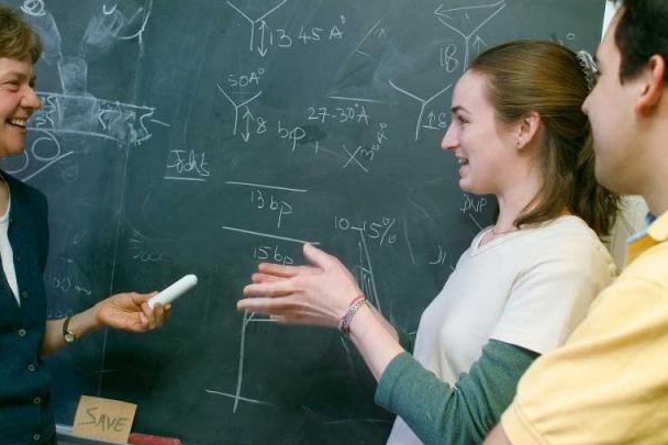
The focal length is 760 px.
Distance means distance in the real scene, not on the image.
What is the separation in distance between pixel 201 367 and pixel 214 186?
1.48 ft

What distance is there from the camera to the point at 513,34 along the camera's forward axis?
1.76 m

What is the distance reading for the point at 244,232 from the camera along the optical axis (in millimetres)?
1858

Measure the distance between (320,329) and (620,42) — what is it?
1074 mm

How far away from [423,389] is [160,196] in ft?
3.24

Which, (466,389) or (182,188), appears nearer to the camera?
(466,389)

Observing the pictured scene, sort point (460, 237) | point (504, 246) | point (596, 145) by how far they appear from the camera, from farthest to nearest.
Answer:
point (460, 237)
point (504, 246)
point (596, 145)

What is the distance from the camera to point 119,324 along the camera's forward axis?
172 centimetres

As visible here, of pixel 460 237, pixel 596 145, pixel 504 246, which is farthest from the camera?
pixel 460 237

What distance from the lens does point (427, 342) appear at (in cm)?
140

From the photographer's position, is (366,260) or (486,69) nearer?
(486,69)

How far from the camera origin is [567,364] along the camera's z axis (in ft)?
2.75

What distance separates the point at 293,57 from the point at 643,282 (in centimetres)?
120

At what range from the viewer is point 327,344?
1830mm

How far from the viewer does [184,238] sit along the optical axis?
1881 millimetres

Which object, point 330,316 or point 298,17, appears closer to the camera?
point 330,316

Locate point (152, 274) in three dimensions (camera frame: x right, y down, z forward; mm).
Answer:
(-456, 130, 1894)

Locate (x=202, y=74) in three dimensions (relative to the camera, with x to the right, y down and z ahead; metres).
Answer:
(-0.32, -0.37, 1.87)

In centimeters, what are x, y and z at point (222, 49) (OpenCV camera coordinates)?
(-27, -42, 187)

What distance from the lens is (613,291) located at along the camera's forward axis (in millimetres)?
845

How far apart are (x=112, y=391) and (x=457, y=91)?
1.14 metres

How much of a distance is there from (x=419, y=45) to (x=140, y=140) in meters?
0.72

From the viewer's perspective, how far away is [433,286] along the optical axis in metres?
1.80
